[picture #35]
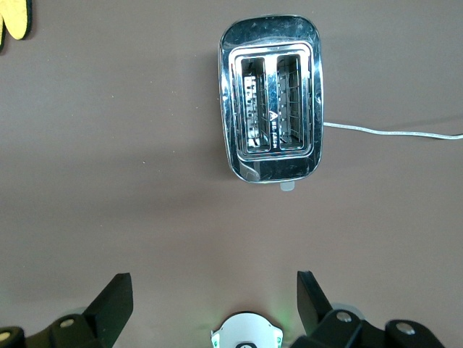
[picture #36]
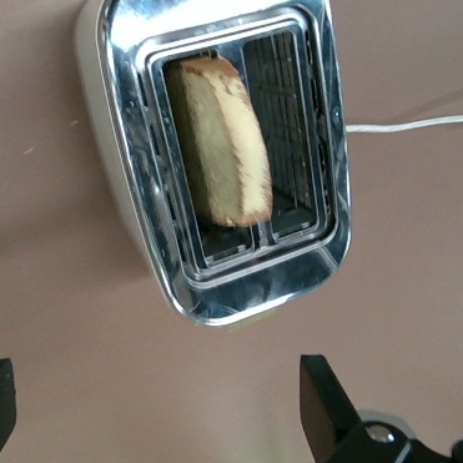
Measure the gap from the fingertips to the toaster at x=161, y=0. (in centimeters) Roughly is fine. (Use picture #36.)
About 19 centimeters.

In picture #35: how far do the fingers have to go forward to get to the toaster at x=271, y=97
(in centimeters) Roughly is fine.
Looks like 28 centimeters.

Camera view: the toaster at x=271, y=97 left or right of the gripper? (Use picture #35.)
Right, as far as I can tell.

